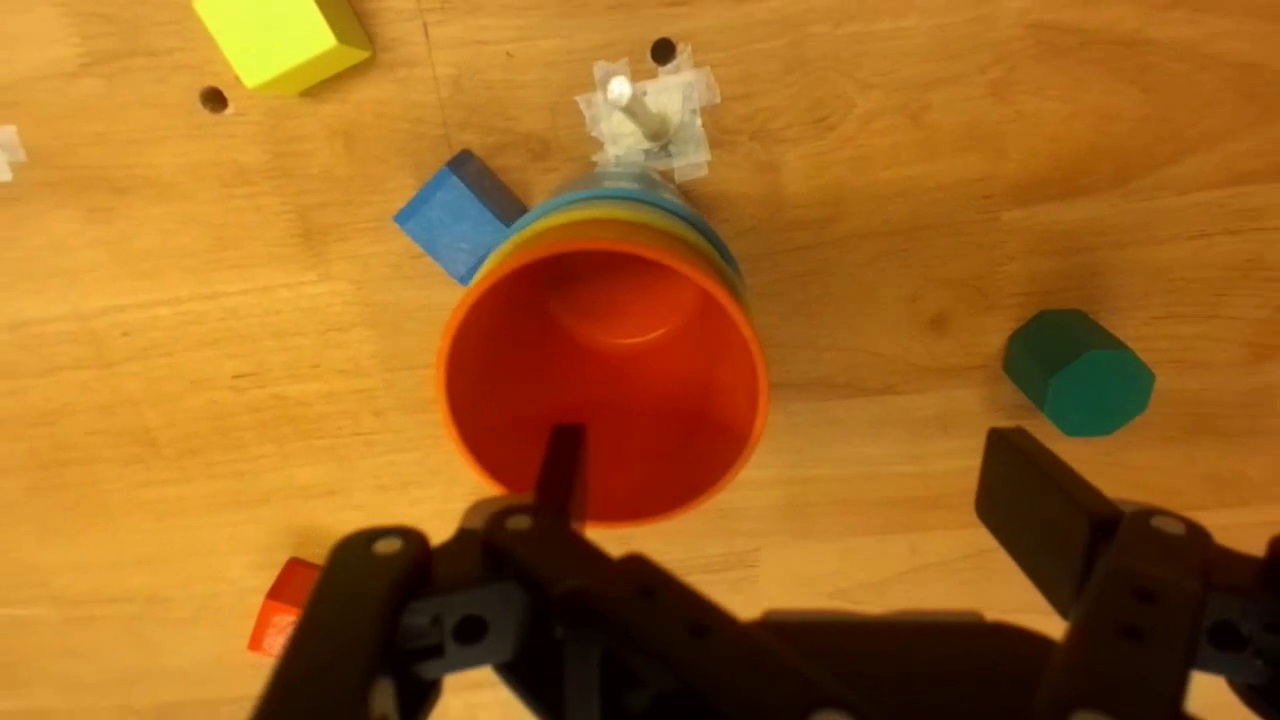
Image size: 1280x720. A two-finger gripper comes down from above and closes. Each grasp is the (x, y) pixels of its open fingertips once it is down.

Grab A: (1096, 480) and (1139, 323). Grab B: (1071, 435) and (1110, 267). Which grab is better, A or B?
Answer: B

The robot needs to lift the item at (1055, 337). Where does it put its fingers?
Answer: [[1000, 408], [1121, 305]]

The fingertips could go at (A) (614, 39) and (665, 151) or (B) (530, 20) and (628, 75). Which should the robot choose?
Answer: A

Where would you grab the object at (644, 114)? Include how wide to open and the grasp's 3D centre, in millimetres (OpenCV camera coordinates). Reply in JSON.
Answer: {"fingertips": [[621, 146], [640, 47]], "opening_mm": 32, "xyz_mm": [-4, -87, 241]}

